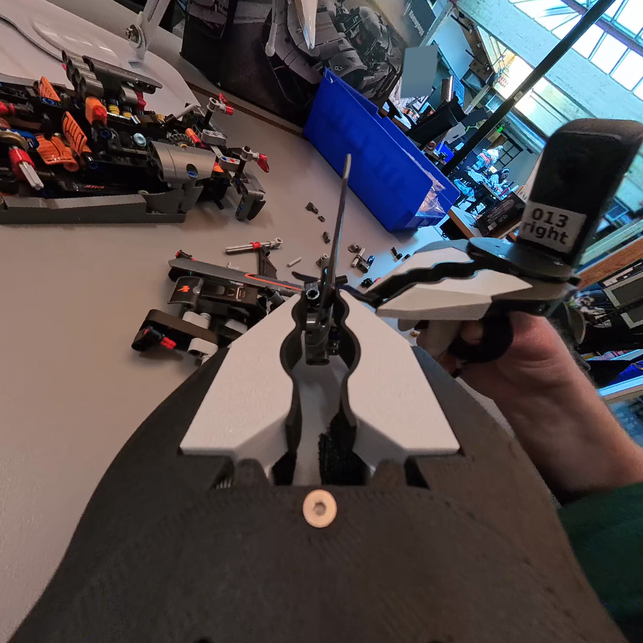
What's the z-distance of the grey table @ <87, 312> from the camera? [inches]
Approximately 5.5 in.
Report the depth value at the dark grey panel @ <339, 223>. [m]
Approximately 0.129 m.
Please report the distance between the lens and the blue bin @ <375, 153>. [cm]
Approximately 44.7 cm.
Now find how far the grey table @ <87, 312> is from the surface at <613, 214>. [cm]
Approximately 699.5 cm.
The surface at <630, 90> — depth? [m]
Approximately 4.173 m.
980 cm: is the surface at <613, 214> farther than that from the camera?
No.
